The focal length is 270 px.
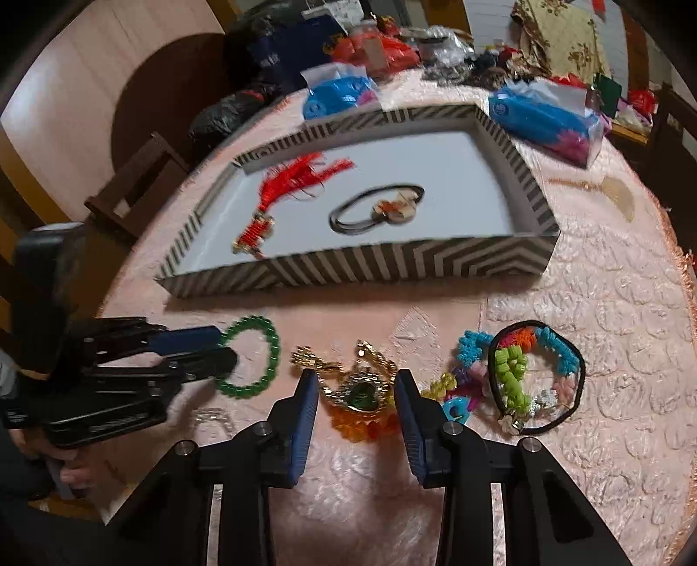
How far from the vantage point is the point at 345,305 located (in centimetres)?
17.3

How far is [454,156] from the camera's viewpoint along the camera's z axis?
0.728 ft

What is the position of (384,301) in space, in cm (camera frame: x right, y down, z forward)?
(2.1, -0.4, 16.6)

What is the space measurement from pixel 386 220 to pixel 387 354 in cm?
10.7

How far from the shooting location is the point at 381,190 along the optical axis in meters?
0.22

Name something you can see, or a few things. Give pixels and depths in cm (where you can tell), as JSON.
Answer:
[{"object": "charm", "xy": [378, 209], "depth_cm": 20.2}, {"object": "red tassel knot", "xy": [255, 230], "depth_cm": 23.8}, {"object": "green heart pendant", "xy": [357, 387], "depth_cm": 13.5}, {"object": "small fan", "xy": [614, 196]}, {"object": "striped tray", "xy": [392, 261], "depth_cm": 15.1}, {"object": "colourful beaded hair tie", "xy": [531, 375]}]

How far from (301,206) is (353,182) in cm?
5.6

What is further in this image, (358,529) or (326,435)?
(326,435)

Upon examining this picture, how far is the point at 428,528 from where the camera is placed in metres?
0.09

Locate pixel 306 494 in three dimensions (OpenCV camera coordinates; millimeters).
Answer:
(-24, 101, 119)

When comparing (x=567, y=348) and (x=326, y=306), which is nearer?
(x=567, y=348)

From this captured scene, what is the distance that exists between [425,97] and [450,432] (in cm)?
49.4

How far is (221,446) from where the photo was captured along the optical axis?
0.07m

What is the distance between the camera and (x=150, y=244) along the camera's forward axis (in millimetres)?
363

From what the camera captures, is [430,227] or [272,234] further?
[272,234]

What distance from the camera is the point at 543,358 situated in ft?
0.38

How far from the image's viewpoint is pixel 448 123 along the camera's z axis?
24.4 cm

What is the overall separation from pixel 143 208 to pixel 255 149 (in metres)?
0.65
